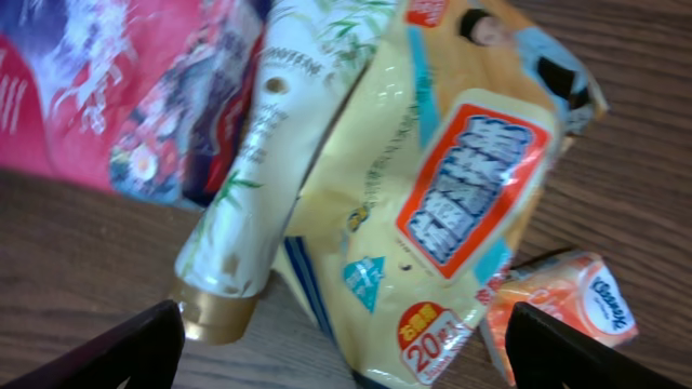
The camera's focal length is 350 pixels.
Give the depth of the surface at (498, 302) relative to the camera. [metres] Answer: 0.194 metres
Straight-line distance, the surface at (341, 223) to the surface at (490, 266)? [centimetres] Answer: 7.6 centimetres
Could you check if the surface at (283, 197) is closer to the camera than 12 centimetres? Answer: nope
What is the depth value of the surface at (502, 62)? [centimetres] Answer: 15.2 centimetres
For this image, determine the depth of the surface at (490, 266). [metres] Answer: 0.158 metres
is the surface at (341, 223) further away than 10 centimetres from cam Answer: yep
